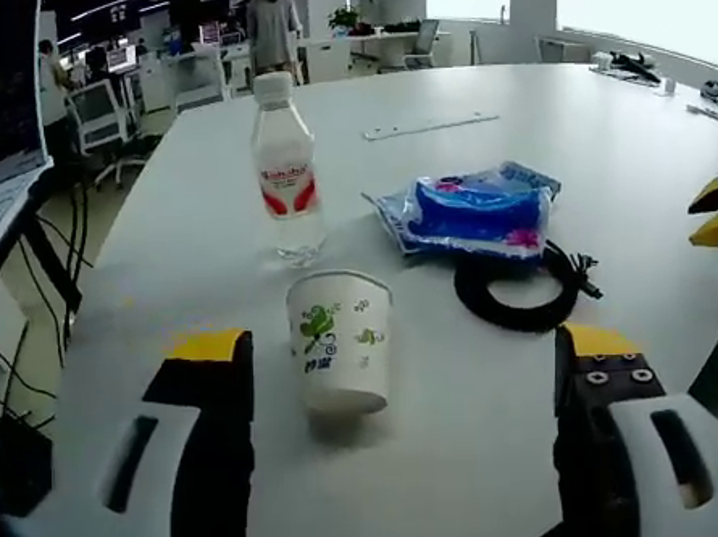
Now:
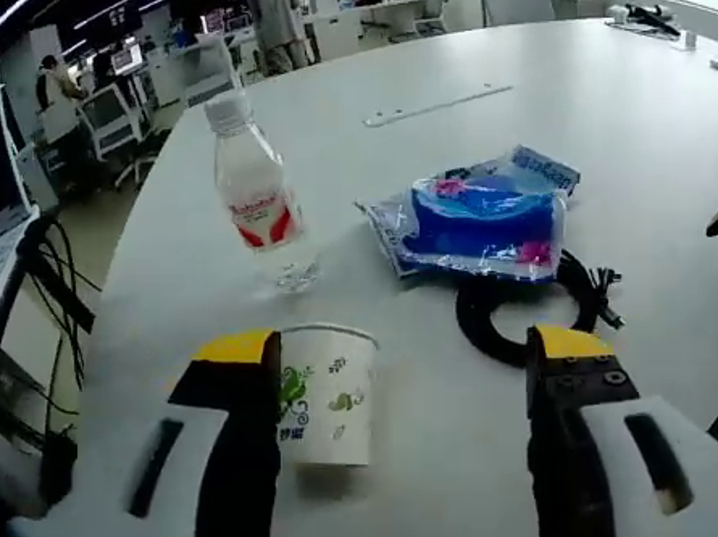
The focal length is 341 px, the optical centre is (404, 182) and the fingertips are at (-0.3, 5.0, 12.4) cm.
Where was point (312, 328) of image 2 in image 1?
[338, 274]
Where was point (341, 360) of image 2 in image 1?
[364, 301]
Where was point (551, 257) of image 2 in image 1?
[537, 241]
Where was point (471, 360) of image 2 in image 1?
[470, 325]
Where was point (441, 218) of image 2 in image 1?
[441, 207]
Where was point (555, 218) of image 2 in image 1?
[541, 209]
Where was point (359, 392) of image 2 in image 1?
[380, 332]
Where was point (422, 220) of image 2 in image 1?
[425, 209]
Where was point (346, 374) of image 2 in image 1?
[368, 315]
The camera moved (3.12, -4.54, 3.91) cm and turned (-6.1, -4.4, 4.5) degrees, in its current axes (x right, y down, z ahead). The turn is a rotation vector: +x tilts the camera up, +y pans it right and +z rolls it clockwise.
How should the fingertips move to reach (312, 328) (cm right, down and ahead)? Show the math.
Match in image 1: (338, 274)
Lens distortion: too large to triangulate
Depth by eye ≈ 18.0 cm
Right of the camera ≈ -5.3 cm
Down from the camera ≈ 8.5 cm
From the fingertips = (right, down, depth) - fingertips = (-5.3, 8.5, 18.0) - (-0.3, 5.0, 12.4) = (-5.0, 3.5, 5.6) cm
Between the fingers? no
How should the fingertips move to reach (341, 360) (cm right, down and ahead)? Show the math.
Match in image 1: (364, 301)
Lens distortion: too large to triangulate
Depth by eye ≈ 16.9 cm
Right of the camera ≈ -3.5 cm
Down from the camera ≈ 9.9 cm
From the fingertips = (right, down, depth) - fingertips = (-3.5, 9.9, 16.9) - (-0.3, 5.0, 12.4) = (-3.2, 4.9, 4.5) cm
Between the fingers? no
